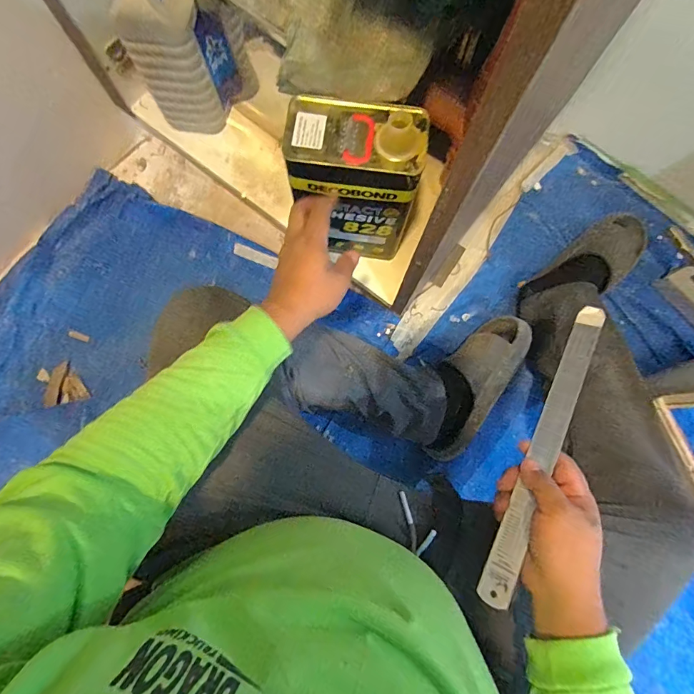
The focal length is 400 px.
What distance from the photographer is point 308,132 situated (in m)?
0.467

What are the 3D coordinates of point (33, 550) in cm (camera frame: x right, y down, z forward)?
(-18.7, 12.1, 23.8)

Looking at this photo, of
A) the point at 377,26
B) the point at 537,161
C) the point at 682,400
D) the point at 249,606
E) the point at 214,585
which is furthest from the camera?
the point at 537,161

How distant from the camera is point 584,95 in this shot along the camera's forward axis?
2.727 feet

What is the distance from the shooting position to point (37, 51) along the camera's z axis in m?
0.678

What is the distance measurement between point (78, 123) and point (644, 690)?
1.492 m

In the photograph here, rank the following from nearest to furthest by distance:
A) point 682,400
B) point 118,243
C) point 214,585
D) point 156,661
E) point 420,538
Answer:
point 156,661 < point 214,585 < point 420,538 < point 682,400 < point 118,243

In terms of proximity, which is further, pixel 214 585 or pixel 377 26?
pixel 377 26

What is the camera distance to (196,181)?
0.842 meters

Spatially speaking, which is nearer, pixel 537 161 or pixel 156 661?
pixel 156 661

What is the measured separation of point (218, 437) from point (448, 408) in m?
0.405

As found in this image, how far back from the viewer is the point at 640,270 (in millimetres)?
834

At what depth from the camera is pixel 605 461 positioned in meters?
0.505

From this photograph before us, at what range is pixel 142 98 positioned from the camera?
2.441 feet

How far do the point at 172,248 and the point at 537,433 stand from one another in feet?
2.372

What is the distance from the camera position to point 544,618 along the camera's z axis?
341 mm

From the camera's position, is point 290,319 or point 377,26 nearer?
point 290,319

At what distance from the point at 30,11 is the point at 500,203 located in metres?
0.888

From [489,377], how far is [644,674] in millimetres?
593

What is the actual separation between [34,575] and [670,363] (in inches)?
39.43

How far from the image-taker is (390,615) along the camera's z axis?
0.860 feet

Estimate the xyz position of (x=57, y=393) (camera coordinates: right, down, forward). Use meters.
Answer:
(-0.544, 0.088, 0.748)

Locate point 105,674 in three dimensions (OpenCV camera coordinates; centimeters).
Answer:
(-11.2, 15.2, 18.5)
